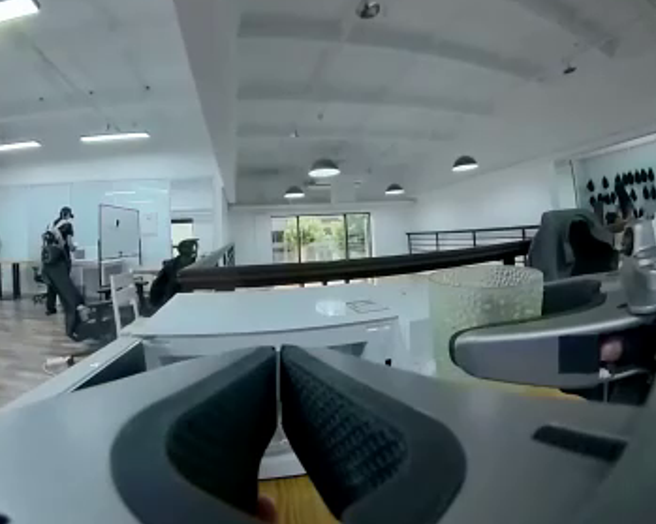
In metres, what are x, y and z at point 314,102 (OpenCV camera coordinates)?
(-0.197, -3.357, 5.396)

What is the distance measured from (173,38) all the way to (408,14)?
3.480 m

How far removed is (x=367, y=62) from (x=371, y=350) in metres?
5.265

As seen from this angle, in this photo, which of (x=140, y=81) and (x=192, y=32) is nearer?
(x=192, y=32)

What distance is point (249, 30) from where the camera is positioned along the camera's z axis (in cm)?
307.8

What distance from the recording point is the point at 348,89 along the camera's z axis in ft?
16.754

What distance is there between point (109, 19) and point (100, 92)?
2.171 meters

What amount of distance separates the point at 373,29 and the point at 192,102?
12.622 feet

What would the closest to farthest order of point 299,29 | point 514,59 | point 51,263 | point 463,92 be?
point 51,263, point 299,29, point 514,59, point 463,92

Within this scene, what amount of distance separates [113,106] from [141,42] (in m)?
2.295

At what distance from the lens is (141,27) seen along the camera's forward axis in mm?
2471

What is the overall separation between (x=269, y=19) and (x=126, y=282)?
3.775 meters

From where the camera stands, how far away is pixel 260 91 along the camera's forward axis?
4.745 metres

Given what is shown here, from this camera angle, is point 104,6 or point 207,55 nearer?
point 207,55

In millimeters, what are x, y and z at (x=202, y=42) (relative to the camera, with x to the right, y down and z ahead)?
(-703, -1274, 1233)

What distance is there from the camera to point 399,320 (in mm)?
453

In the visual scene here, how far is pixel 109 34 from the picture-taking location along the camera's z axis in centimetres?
239.0

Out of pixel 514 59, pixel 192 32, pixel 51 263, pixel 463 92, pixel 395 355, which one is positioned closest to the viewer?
pixel 395 355

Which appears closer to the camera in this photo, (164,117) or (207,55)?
(207,55)

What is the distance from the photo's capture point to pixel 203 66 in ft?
4.895

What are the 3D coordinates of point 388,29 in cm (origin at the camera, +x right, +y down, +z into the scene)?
(105.5, -344.9, 344.5)

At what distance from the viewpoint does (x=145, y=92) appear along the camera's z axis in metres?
4.085

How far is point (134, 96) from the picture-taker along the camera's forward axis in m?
4.113
